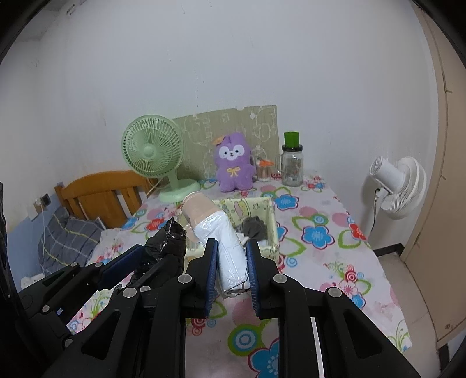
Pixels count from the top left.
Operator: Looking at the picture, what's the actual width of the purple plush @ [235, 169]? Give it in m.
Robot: 0.127 meters
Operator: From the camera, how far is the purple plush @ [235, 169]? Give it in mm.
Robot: 609 millimeters
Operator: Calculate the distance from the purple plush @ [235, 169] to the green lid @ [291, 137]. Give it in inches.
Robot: 8.7 inches
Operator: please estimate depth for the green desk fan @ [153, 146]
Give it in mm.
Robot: 486 millimeters
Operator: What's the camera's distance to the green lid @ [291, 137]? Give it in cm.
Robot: 53.2 centimeters
